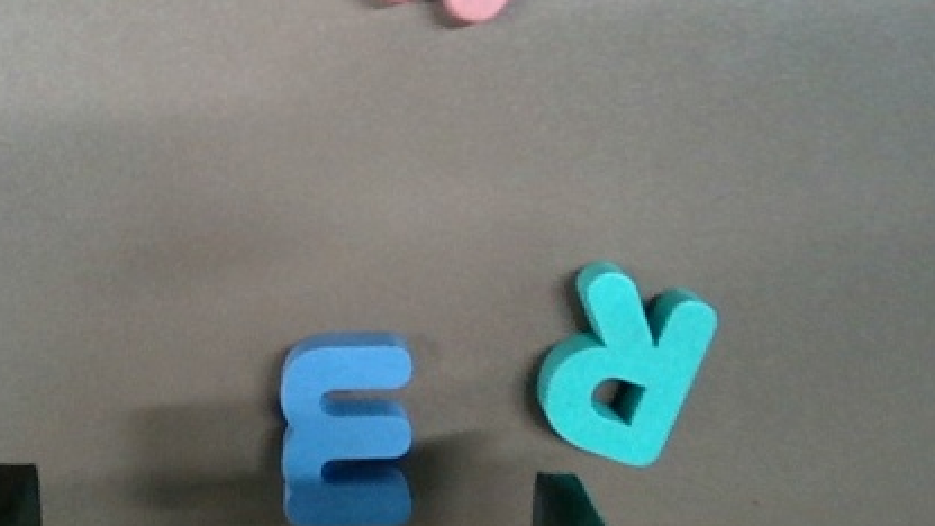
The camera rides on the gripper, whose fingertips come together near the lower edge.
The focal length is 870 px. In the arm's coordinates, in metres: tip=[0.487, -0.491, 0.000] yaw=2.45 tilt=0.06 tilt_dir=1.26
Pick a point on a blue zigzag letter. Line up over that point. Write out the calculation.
Blue zigzag letter: pixel (342, 446)
Spot straight below the gripper: (287, 516)
Error right in the image ≈ 0.011 m
Error up in the image ≈ 0.014 m
Image right, in the arm's axes = (cos(yaw), sin(yaw)) = (cos(2.45), sin(2.45)) = (-0.770, 0.638)
Image up, in the arm's axes = (-sin(yaw), cos(yaw)) = (-0.638, -0.770)
Move = error right · image right + error up · image up = 0.011 · (-0.770, 0.638) + 0.014 · (-0.638, -0.770) = (-0.017, -0.004) m
Goal = tip + move = (0.487, -0.491) + (-0.017, -0.004) = (0.470, -0.495) m
Length of the move = √((-0.017)² + (-0.004)²) = 0.017 m
Lined up already (within 0.02 m)? 0.017 < 0.02, so yes
